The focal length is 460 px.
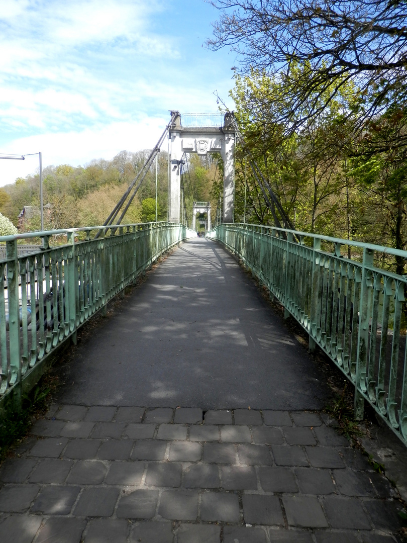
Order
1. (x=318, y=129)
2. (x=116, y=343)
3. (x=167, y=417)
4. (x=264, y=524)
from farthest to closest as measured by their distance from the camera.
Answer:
(x=318, y=129)
(x=116, y=343)
(x=167, y=417)
(x=264, y=524)

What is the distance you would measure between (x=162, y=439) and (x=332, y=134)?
623 centimetres

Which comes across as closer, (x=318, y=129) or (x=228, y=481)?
(x=228, y=481)

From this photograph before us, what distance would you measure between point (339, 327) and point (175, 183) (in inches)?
1035

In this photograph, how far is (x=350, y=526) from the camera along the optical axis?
1970 millimetres

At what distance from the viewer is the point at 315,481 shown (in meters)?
2.28

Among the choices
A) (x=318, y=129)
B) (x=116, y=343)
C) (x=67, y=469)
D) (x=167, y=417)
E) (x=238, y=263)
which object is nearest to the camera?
(x=67, y=469)

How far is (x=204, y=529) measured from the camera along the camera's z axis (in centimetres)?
194

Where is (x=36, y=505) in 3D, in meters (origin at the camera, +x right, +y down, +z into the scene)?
(-0.76, 1.06, 2.07)

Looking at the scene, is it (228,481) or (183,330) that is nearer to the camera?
(228,481)

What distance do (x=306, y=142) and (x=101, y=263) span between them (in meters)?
5.32

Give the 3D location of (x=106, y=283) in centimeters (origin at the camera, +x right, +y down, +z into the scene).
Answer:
(-114, 14, 539)

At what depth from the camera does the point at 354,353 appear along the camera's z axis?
3.02 metres

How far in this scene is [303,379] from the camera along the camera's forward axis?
359 centimetres

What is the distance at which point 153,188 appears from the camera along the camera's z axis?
52656 mm

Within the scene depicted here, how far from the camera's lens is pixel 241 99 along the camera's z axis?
30.0 ft

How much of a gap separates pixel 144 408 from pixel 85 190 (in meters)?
63.3

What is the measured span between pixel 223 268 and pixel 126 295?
4.30 meters

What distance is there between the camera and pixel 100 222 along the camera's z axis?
1909 inches

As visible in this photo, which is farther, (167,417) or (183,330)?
(183,330)

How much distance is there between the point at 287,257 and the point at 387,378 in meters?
2.16

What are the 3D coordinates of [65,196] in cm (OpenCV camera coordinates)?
(-1497, -807, 4931)

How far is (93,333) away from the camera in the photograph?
4.75 meters
